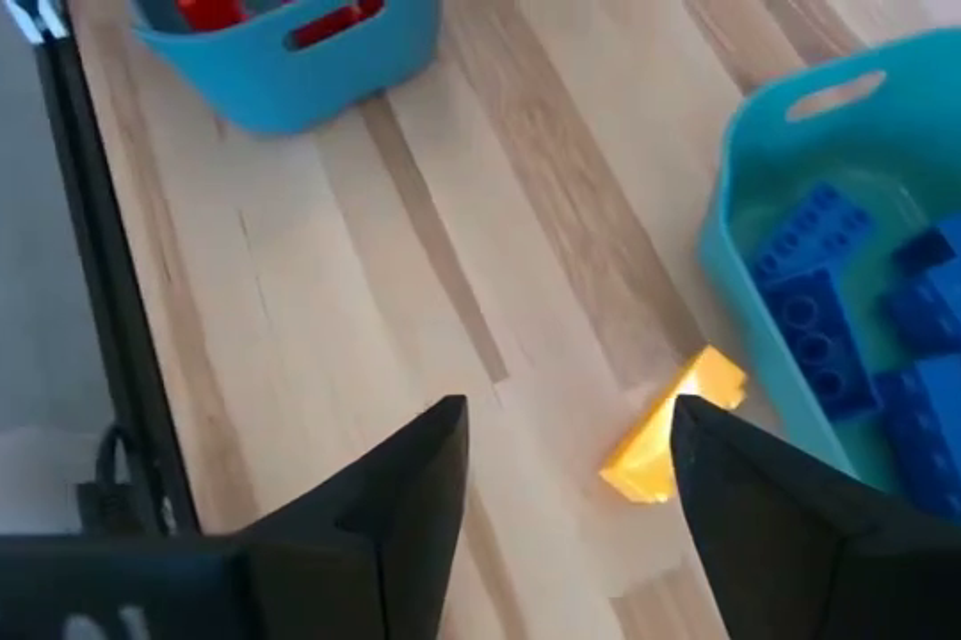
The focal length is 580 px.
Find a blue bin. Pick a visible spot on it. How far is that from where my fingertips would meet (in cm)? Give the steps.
Where the fingertips would meet: at (573, 421), depth ≈ 10.9 cm
Blue bin: at (278, 88), depth ≈ 25.8 cm
Ahead = object depth − fingertip depth = 25.8 − 10.9 = 14.9 cm
Right of the fingertips ≈ -11.9 cm
Down from the fingertips ≈ -12.5 cm
Total distance = √(ahead² + right² + down²) = √(14.9² + (-11.9)² + (-12.5)²) = 22.8 cm
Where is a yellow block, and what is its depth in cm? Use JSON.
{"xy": [637, 472], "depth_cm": 22.1}
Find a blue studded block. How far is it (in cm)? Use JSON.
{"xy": [958, 479], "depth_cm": 21.2}
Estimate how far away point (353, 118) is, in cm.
29.0
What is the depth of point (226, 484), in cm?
23.3
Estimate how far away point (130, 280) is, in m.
0.256
